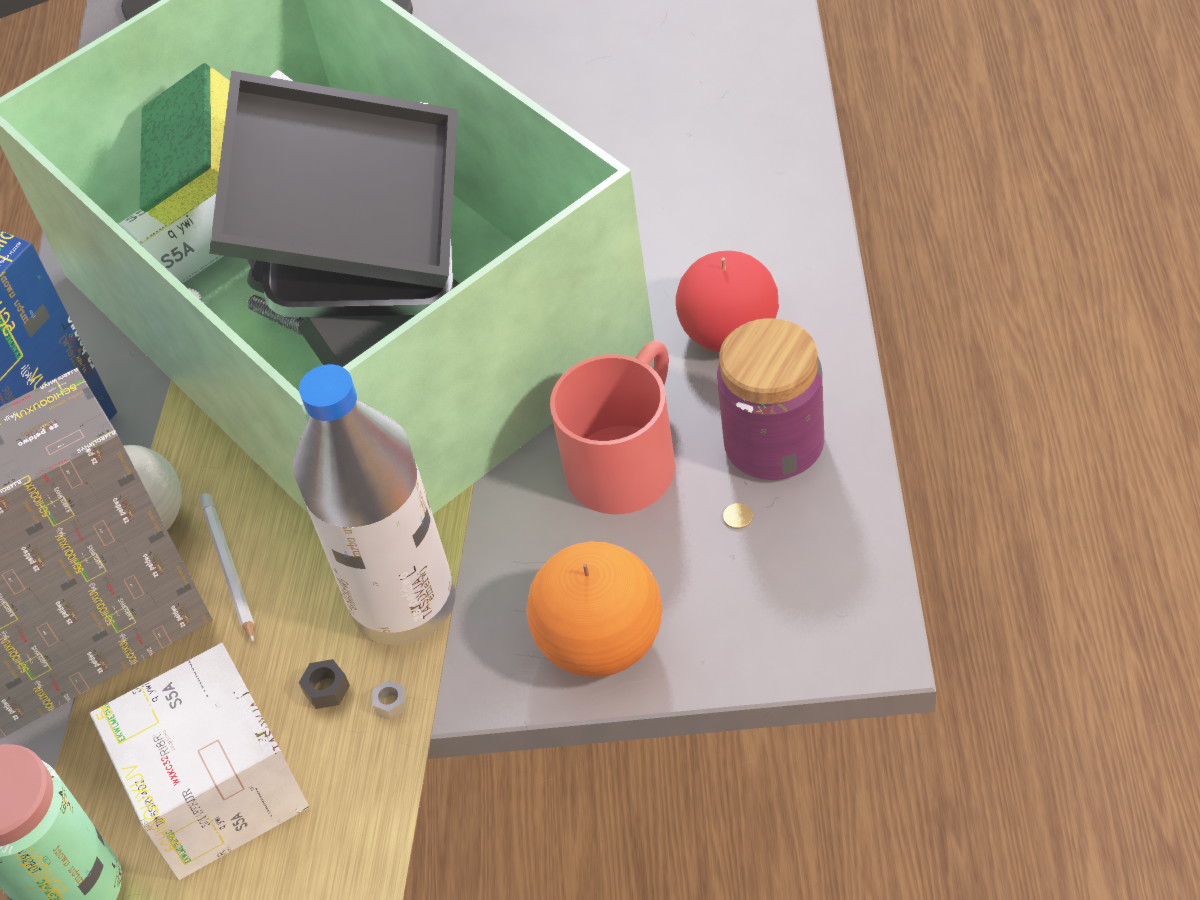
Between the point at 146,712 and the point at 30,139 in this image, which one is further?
the point at 30,139

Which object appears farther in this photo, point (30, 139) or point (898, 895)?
point (898, 895)

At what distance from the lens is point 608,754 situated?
1978 millimetres

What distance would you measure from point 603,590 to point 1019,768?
92.9 centimetres

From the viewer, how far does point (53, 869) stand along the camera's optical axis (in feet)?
3.431

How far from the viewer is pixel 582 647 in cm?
112.3

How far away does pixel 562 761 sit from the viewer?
1980 mm

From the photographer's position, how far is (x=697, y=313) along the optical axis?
1.279 m

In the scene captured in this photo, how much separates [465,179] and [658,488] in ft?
1.012

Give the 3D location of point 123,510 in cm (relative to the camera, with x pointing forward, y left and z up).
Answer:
(111.7, 28.0, -3.6)

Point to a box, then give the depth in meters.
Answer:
(198, 761), 1.083 meters

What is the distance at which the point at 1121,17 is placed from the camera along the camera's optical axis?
257.0 cm

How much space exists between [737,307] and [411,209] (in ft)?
0.741

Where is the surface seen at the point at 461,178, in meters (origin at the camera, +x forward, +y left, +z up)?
(1.407, 0.103, 0.201)

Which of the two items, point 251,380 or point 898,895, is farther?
point 898,895

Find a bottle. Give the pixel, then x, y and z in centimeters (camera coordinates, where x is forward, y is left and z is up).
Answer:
(371, 512), at (109.2, 13.1, -3.6)

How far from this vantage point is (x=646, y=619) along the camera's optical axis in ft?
3.712

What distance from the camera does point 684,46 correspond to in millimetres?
1519

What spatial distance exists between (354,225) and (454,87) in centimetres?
15.2
